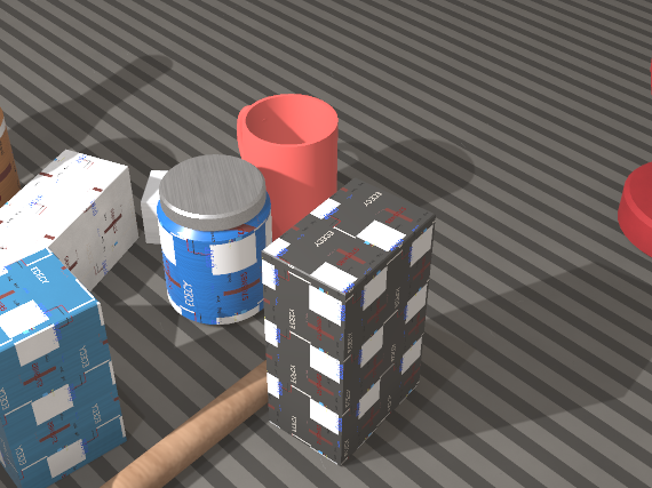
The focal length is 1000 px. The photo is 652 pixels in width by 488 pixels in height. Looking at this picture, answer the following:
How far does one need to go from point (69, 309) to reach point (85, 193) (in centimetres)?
19.8

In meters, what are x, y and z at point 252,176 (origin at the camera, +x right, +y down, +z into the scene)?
(-0.055, -0.050, 0.737)

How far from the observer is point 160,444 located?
0.654 m

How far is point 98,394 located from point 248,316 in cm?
16.0

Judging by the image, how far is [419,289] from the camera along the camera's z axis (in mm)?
654

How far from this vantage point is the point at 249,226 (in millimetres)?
720

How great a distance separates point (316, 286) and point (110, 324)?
0.832 feet

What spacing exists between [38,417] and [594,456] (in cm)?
36.8

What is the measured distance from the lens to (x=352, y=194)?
25.14 inches

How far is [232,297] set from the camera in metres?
0.749

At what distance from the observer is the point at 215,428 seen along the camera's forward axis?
0.668 m

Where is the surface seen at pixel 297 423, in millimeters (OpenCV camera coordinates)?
(-19, 122, 675)

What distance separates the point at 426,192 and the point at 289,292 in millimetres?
332

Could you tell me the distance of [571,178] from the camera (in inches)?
36.26

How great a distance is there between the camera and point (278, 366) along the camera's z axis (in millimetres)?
653

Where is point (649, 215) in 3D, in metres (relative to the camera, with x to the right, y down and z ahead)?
(0.267, -0.024, 0.824)

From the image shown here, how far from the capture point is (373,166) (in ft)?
3.064

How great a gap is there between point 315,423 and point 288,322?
0.084 m
